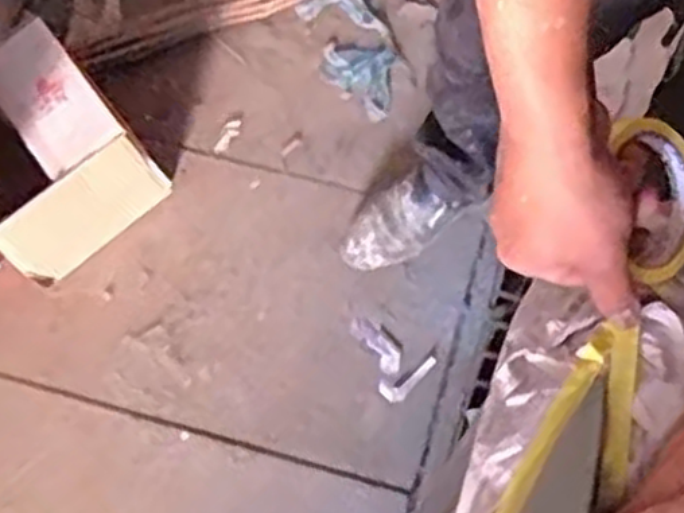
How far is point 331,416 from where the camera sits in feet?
4.37

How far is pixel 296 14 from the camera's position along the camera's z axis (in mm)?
1477

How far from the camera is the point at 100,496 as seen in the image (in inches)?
53.77

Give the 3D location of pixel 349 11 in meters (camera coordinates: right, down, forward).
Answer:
(0.015, -0.382, 1.462)

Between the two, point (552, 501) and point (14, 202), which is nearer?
point (552, 501)

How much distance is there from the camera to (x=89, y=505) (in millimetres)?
1365

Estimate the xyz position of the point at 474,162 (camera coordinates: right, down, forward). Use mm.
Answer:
(167, -119, 1168)

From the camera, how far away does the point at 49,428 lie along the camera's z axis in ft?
4.59

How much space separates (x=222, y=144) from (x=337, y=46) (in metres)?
0.23

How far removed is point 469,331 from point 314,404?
23.2 cm

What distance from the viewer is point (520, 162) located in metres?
0.48

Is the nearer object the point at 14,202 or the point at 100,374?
the point at 14,202

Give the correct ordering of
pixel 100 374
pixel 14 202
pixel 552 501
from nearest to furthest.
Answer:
pixel 552 501, pixel 14 202, pixel 100 374

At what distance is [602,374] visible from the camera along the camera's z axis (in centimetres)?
56.0

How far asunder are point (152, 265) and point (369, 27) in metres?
0.48

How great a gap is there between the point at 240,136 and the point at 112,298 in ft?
0.96

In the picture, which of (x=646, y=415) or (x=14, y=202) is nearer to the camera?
(x=646, y=415)

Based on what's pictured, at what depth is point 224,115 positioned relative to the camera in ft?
4.80

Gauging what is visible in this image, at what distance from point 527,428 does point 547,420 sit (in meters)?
0.01

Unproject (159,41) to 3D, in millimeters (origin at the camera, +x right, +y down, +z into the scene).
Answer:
(-275, -336, 1493)

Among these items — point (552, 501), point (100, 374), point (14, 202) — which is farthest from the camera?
point (100, 374)

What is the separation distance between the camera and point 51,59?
4.347 feet

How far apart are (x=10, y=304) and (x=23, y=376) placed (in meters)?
0.11
